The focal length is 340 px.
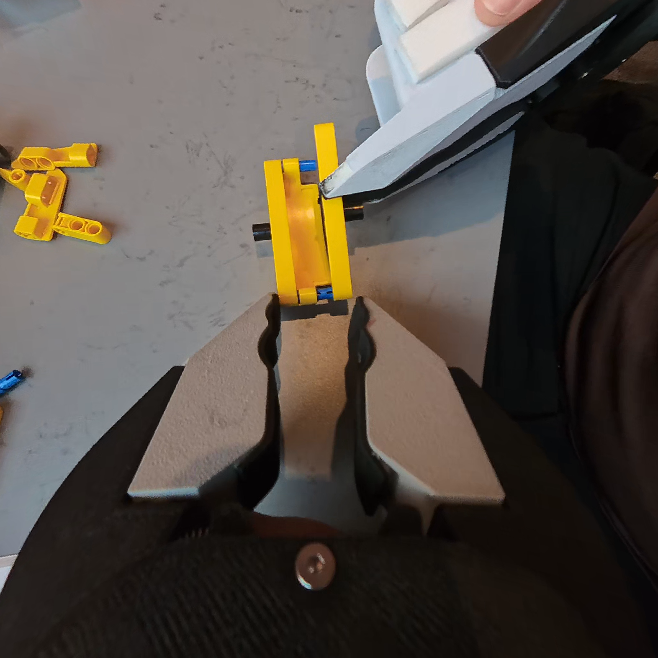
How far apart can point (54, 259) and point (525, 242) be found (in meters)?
0.311

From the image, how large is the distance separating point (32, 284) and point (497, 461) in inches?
7.57

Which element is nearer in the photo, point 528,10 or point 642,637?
point 642,637

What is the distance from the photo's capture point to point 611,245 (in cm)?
27.3

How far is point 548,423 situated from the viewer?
250 mm

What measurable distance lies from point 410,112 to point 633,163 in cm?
63.4

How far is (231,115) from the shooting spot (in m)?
0.178

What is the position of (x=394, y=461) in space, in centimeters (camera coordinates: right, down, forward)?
(1.3, 2.7, 6.9)

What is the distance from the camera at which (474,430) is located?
7.7 cm

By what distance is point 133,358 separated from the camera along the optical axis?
14.4 centimetres

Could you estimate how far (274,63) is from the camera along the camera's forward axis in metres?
0.188

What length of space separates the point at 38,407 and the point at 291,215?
0.133m

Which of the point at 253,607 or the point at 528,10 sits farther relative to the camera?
the point at 528,10

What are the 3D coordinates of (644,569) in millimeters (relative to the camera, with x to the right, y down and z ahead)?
(199, 152, 219)

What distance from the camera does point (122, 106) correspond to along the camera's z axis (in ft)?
0.572

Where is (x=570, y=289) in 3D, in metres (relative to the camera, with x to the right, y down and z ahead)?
(0.189, -0.031, 0.271)

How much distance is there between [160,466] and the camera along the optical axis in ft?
0.219

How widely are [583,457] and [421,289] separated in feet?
0.629

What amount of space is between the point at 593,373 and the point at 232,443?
0.264m

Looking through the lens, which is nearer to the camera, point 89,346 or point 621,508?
point 89,346

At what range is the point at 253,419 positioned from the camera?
78 millimetres

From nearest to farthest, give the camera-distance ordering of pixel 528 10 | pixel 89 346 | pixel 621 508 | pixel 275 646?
pixel 275 646 < pixel 528 10 < pixel 89 346 < pixel 621 508

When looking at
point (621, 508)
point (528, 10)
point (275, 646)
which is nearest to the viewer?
point (275, 646)
